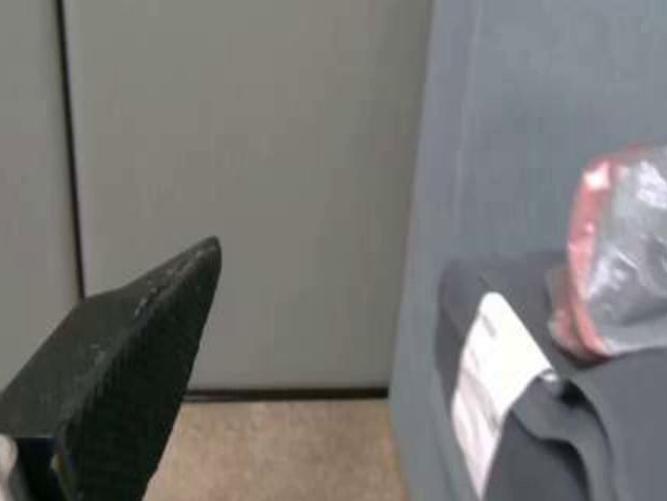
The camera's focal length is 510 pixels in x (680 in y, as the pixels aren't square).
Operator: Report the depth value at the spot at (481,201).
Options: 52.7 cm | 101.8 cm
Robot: 52.7 cm
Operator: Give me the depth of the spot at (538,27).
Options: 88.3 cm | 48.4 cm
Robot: 48.4 cm
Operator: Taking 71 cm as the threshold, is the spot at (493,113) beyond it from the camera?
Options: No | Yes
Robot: No
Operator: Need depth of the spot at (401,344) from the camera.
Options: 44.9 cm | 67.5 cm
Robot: 67.5 cm
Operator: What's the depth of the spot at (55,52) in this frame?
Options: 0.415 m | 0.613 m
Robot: 0.613 m
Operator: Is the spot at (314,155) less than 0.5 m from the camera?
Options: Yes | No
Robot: No
